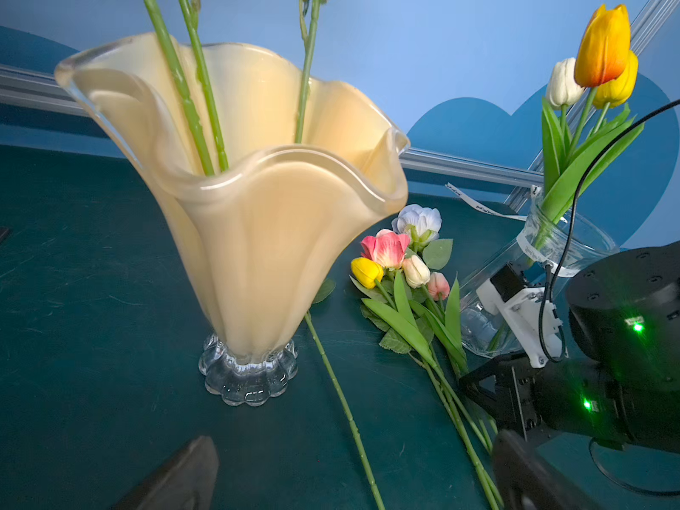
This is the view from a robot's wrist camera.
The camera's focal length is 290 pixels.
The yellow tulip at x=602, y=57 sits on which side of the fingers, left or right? right
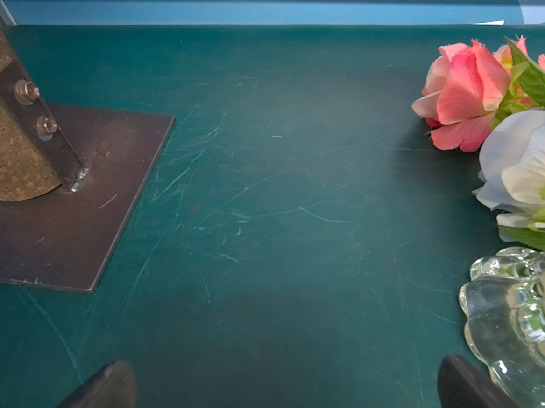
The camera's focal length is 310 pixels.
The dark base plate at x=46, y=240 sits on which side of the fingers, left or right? left
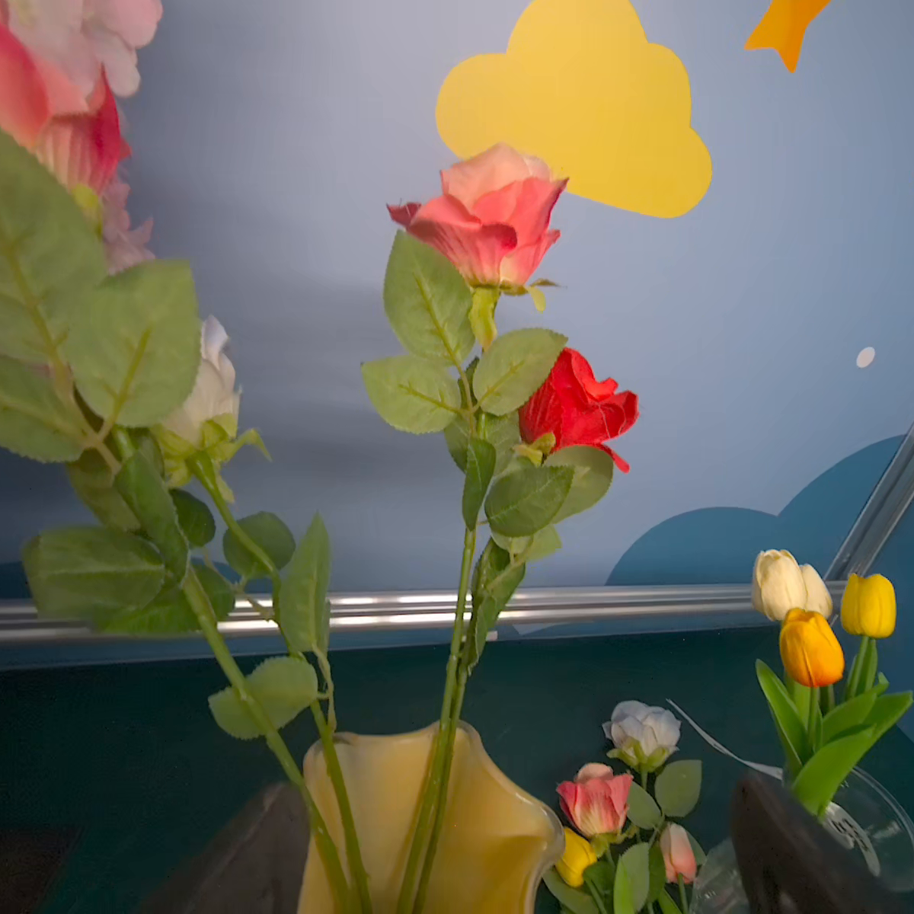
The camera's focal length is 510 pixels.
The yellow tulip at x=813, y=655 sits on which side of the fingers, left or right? right
